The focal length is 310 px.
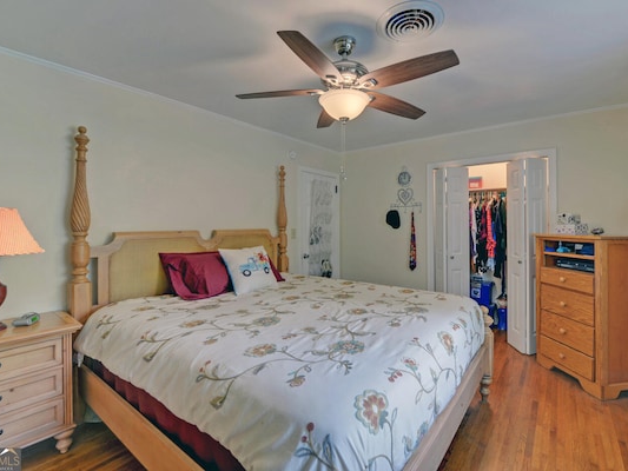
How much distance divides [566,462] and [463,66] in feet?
7.87

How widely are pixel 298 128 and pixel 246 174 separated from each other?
30.1 inches

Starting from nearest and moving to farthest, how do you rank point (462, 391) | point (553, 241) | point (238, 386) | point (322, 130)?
point (238, 386) < point (462, 391) < point (553, 241) < point (322, 130)

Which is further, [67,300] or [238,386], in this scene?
[67,300]

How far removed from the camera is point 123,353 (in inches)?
62.4

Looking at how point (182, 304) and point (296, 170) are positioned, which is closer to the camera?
point (182, 304)

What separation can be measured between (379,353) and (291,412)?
1.50ft

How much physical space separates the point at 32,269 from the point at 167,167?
115cm

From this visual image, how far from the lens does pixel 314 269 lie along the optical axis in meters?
4.08

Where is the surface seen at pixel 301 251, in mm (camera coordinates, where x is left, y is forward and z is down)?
(153, 3868, 200)

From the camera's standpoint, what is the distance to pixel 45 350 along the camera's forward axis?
1.78 metres

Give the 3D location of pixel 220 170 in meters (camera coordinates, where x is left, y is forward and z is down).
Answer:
(0.90, 3.04, -0.64)

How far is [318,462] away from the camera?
2.69 ft

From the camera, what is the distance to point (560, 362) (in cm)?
249

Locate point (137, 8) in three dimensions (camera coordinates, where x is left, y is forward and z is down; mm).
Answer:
(859, 1541, -1109)

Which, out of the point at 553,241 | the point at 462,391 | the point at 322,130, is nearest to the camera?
the point at 462,391

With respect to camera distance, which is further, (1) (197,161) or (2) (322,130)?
(2) (322,130)

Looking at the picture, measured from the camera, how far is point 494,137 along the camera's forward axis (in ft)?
10.5

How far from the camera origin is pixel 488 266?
149 inches

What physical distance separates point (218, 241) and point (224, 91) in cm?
131

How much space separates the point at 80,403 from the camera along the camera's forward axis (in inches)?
79.7

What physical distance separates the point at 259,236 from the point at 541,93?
9.28ft

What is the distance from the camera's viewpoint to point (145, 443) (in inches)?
55.1
